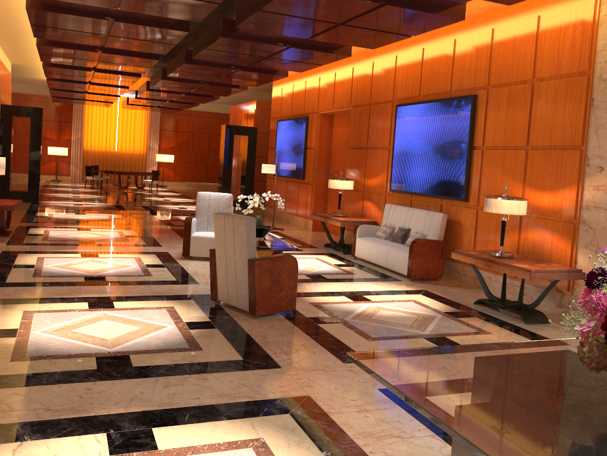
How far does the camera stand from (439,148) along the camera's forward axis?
8.49 m

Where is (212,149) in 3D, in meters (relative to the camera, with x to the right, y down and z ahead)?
(-4.52, -3.88, 28.40)

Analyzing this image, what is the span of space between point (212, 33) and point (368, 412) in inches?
279

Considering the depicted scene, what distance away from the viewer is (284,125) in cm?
1448

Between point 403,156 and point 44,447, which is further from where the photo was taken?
point 403,156

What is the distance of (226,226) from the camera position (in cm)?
559

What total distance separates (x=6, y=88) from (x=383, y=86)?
1283 centimetres

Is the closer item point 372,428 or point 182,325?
point 372,428

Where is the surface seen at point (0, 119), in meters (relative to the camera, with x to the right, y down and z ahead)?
(-7.75, -2.77, 14.59)

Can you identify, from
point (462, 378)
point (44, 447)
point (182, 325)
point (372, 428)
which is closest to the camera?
point (462, 378)

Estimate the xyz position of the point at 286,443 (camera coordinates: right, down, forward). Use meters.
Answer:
(-0.09, 1.14, 3.15)

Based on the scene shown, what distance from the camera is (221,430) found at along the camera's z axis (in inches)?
128

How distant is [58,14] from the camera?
7.63m

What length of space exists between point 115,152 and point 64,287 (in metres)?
21.9

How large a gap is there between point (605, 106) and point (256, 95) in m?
18.6

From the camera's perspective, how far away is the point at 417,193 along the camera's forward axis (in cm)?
898

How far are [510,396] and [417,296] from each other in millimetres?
5081

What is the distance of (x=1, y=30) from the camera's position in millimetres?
13477

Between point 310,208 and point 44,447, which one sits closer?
point 44,447

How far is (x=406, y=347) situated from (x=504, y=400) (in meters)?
3.03

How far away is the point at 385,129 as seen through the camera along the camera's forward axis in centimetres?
1003

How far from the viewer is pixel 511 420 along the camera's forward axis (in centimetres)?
182

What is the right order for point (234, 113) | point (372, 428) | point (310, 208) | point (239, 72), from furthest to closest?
point (234, 113), point (310, 208), point (239, 72), point (372, 428)
